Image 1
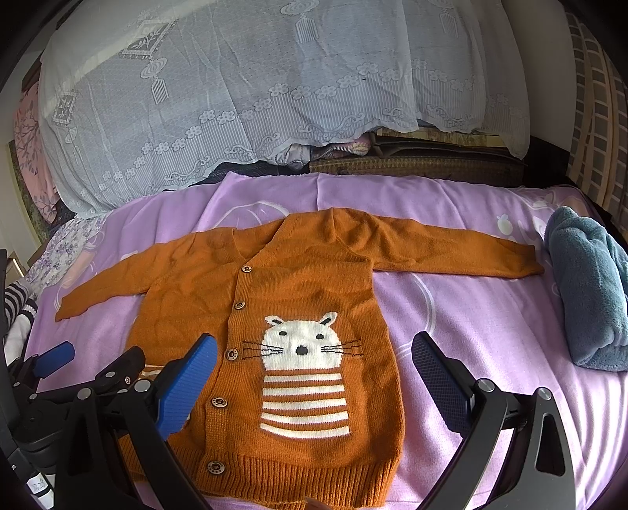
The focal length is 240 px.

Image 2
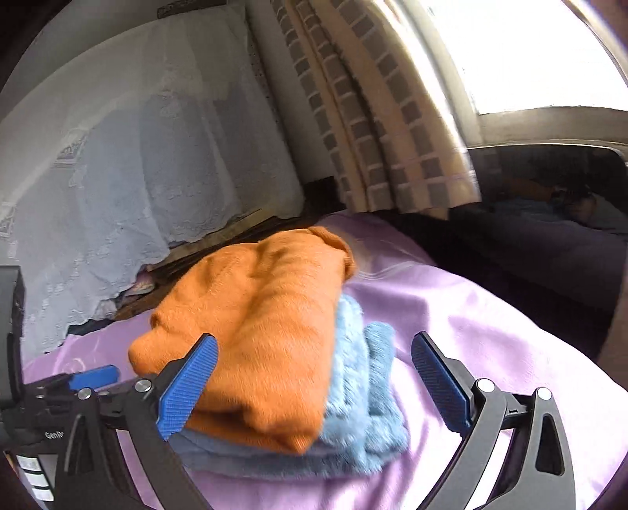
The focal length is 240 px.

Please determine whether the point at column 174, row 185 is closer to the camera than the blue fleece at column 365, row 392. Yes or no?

No

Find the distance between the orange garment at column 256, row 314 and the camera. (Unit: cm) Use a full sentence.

The orange garment at column 256, row 314 has a depth from the camera of 13.7 cm.

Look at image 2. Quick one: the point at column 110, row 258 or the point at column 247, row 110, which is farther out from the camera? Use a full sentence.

When the point at column 247, row 110 and the point at column 110, row 258 are compared by camera distance, the farther is the point at column 247, row 110.

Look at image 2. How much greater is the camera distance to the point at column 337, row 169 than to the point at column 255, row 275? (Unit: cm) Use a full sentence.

The front-to-back separation from the point at column 255, row 275 back to the point at column 337, row 169 is 24.5 cm.

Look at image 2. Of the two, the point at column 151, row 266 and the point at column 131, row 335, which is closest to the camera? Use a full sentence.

Between the point at column 151, row 266 and the point at column 131, row 335, the one more in the foreground is the point at column 131, row 335.

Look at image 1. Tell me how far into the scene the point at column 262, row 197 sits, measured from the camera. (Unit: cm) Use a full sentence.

From where the picture was taken, the point at column 262, row 197 is about 45.2 cm away.

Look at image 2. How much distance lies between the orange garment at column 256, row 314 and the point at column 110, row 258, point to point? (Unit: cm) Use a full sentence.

The Euclidean distance from the orange garment at column 256, row 314 to the point at column 110, row 258 measures 69.5 cm.

